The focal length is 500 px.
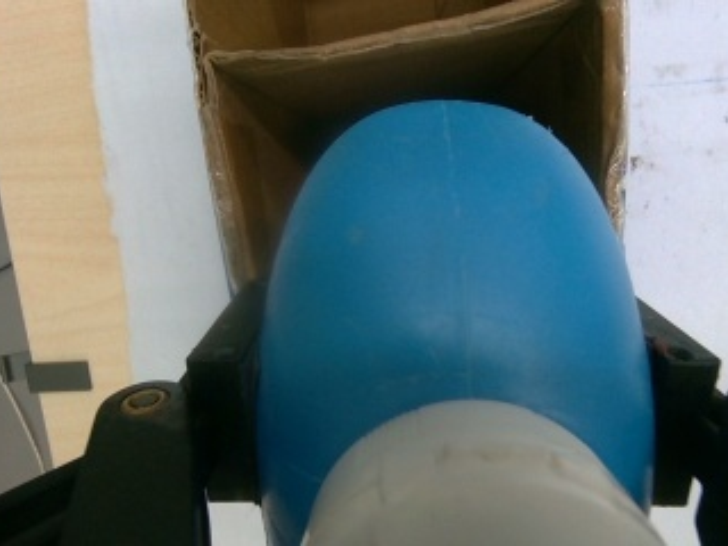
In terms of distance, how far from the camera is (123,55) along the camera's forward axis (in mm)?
290

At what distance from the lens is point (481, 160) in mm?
78

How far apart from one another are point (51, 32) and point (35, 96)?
0.130ft

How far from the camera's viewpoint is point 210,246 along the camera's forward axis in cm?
30.2

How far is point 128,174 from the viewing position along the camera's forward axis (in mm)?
301

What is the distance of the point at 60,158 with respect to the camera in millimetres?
315

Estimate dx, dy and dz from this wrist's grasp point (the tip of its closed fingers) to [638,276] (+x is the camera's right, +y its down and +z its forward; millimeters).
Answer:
(143, -6, 162)

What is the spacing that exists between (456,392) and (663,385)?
3.5 centimetres

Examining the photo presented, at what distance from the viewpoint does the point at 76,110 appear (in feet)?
1.01

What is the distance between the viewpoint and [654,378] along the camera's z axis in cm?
7.5

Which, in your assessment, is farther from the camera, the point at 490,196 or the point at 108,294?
the point at 108,294

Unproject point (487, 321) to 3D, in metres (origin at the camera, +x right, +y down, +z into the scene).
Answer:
(0.017, 0.007, 0.066)

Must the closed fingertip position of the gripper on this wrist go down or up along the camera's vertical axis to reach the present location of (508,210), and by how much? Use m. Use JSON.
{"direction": "up", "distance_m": 0.017}

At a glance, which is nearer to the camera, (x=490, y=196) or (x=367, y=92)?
(x=490, y=196)

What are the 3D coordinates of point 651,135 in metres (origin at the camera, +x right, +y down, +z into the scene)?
(0.158, -0.075, 0.264)

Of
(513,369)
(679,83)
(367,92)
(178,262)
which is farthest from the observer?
(178,262)

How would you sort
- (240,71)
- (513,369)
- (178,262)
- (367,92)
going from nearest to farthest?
(513,369), (240,71), (367,92), (178,262)

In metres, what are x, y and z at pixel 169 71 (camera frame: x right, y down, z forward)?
(-0.112, -0.116, 0.287)

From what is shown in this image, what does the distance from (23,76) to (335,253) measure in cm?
33.4

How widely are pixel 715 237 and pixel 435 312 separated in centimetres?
27.6

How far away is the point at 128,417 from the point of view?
0.07m

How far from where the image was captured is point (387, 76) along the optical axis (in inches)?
5.72

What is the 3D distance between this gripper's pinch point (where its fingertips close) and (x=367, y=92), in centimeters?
8.3

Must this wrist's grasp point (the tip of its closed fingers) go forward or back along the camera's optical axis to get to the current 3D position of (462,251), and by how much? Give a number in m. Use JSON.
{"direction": "back", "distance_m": 0.043}

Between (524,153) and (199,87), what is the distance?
3.18 inches

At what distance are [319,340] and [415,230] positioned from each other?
0.02 meters

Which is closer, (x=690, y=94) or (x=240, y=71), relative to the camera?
(x=240, y=71)
